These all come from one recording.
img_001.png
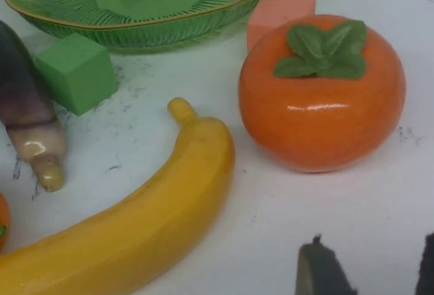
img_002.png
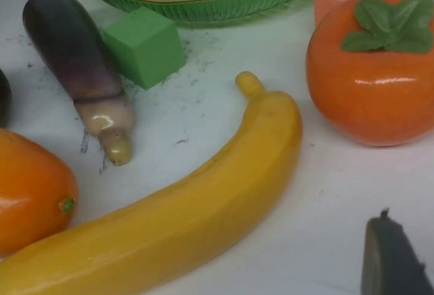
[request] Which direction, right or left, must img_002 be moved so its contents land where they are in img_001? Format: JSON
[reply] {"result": "left"}
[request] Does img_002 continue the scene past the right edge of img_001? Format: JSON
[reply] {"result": "no"}
